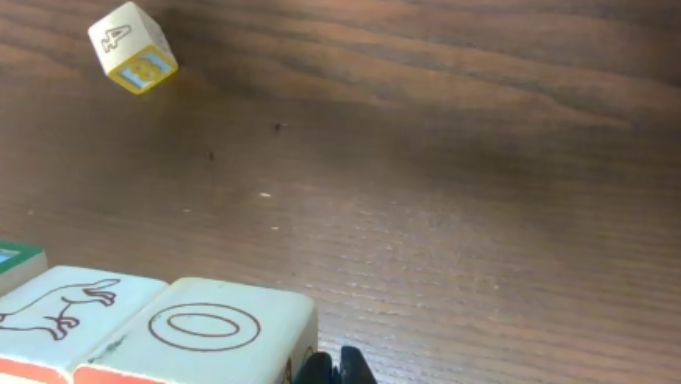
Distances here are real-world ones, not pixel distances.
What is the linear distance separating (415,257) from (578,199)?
74mm

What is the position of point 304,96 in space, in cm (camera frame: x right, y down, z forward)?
(-1.9, -4.9, 26.1)

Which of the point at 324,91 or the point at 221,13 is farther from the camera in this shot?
the point at 221,13

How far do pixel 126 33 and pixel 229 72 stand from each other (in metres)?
0.06

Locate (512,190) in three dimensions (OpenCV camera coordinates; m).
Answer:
(0.077, -0.001, 0.230)

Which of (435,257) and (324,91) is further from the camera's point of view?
(324,91)

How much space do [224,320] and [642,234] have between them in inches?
7.61

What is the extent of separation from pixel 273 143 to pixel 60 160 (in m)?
0.13

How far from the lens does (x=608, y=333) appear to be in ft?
0.69

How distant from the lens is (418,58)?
252 mm

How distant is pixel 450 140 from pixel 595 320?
0.324 feet

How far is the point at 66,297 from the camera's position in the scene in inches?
3.73

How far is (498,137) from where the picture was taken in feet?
0.77

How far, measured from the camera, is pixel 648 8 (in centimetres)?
23.2

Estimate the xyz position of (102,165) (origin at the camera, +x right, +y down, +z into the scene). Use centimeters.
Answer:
(-13.4, -1.5, 28.0)

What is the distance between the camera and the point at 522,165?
9.10 inches

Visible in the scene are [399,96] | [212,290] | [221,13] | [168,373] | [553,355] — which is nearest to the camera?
[168,373]

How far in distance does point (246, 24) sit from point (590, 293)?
0.704 feet

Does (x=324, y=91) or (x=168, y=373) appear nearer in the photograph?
(x=168, y=373)

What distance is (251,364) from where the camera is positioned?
76 millimetres

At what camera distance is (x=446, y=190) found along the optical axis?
0.24 meters

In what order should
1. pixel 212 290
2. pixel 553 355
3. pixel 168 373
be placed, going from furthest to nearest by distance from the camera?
1. pixel 553 355
2. pixel 212 290
3. pixel 168 373

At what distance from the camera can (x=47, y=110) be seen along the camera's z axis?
11.64 inches
